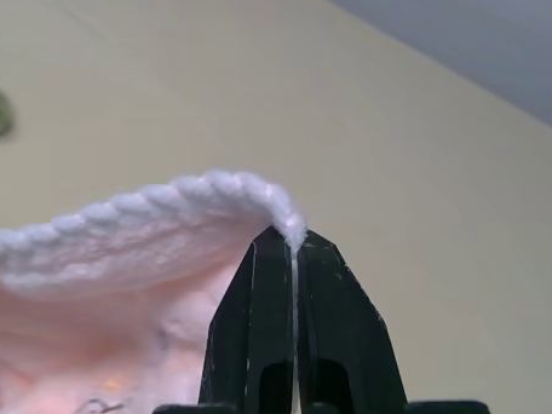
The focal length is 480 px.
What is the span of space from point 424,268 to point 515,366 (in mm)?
107

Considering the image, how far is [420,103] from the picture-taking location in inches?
29.76

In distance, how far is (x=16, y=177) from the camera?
14.47 inches

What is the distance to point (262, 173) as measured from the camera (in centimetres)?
48.4

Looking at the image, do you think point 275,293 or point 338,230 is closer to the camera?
point 275,293

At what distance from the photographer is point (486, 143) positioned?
723mm

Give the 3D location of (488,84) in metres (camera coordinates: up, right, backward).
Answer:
(0.302, 0.520, -1.211)

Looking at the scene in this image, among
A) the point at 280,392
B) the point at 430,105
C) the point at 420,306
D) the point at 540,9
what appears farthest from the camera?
the point at 540,9

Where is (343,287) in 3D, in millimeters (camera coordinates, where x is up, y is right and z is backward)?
(-17, 13, -99)

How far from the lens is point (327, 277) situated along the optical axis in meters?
0.101

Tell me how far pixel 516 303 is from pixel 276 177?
25.7cm

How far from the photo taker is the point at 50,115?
1.438 feet

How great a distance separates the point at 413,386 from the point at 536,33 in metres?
1.041

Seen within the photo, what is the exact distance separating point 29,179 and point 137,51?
10.93 inches

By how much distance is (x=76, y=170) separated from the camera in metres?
0.397

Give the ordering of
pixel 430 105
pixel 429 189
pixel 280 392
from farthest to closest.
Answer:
pixel 430 105 > pixel 429 189 > pixel 280 392

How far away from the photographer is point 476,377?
0.381 metres

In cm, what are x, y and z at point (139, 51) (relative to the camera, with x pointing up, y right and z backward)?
(19.7, -17.3, -58.9)

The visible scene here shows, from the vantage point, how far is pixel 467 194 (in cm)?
59.0

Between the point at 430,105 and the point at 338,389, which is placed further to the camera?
the point at 430,105

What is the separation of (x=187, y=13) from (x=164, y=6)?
37mm

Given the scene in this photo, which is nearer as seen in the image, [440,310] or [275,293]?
[275,293]

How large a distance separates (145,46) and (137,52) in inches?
1.03
